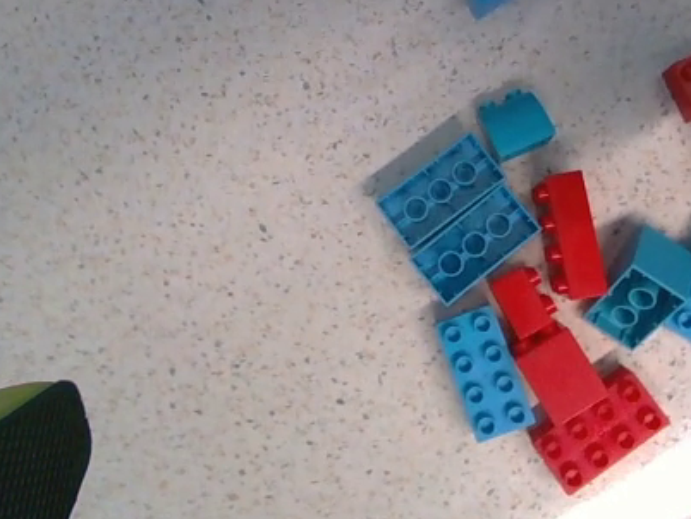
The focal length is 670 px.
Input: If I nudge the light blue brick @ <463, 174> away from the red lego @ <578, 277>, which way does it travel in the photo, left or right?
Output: Left
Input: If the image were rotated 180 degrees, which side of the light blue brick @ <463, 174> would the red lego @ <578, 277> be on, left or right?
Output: Left
